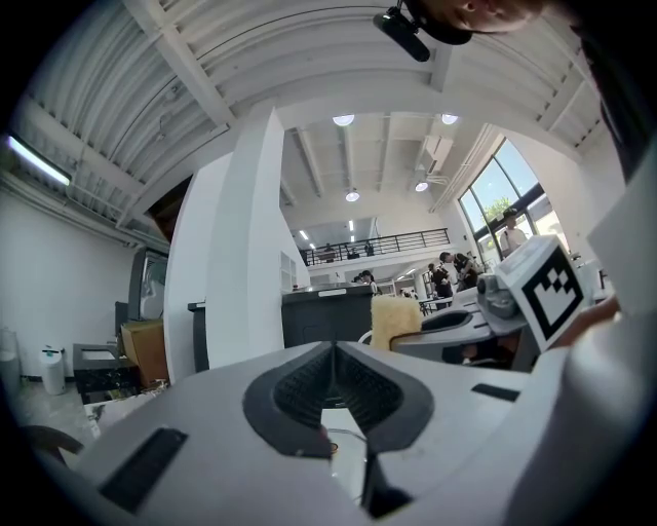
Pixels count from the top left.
[request] Depth reading at the spot at pixel (335, 262) (meters)? Roughly is fine. Just the number.
[reply] 6.1
[request] I need to know which of the spot at pixel (392, 171) and the spot at pixel (207, 198) is farther from the camera.
[reply] spot at pixel (392, 171)
[request] Determine the distance from the spot at pixel (392, 171) to the spot at pixel (208, 175). Measure in meters. Roughly is fine. Just the number.
[reply] 6.0
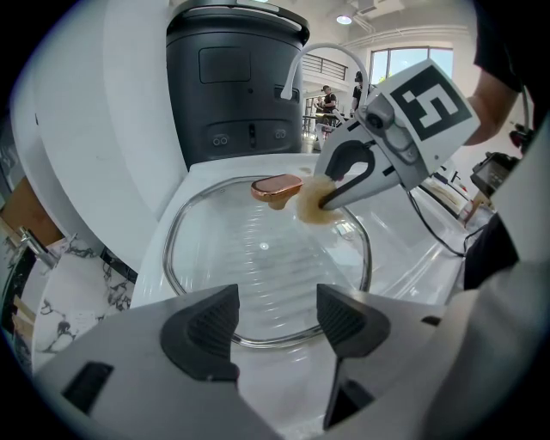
[request] Depth reading at the spot at pixel (284, 103) (meters)? Roughly is fine. Just the number.
[reply] 0.4
[request] I need to know which of the spot at pixel (343, 237) and the spot at pixel (366, 310) is farther from the camera.
[reply] spot at pixel (343, 237)
[request] Determine the distance from the spot at pixel (265, 182) to the spot at pixel (343, 237). Measure in meters. Roughly is fine. Just the number.
[reply] 0.2
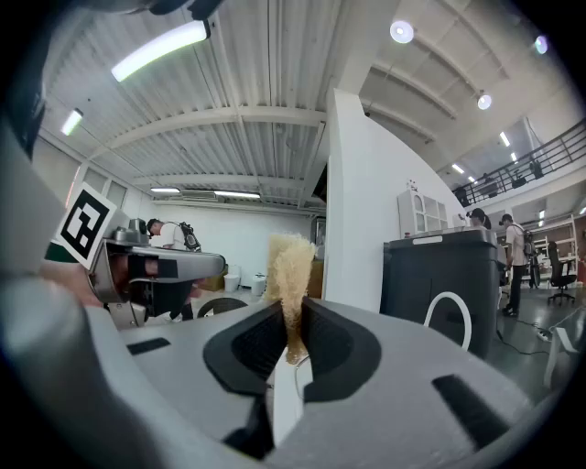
[request] Depth reading at the spot at pixel (240, 190) (meters)? Roughly is fine. Just the number.
[reply] 3.6
[request] Determine the distance from the spot at pixel (177, 204) to the spot at pixel (209, 215). Measure in meters. Roughly is fine. Just the number.
[reply] 1.5
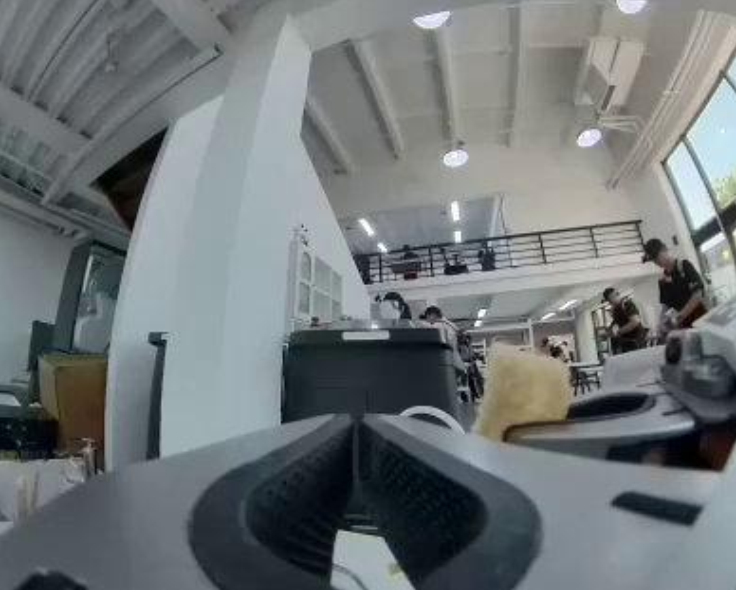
[request] Depth reading at the spot at pixel (545, 243) (meters)? Roughly is fine. Just the number.
[reply] 5.2
[request] Determine the distance from the spot at pixel (429, 203) to the spot at pixel (585, 444). Measure in meters. Roughly is fine. Just the number.
[reply] 6.3
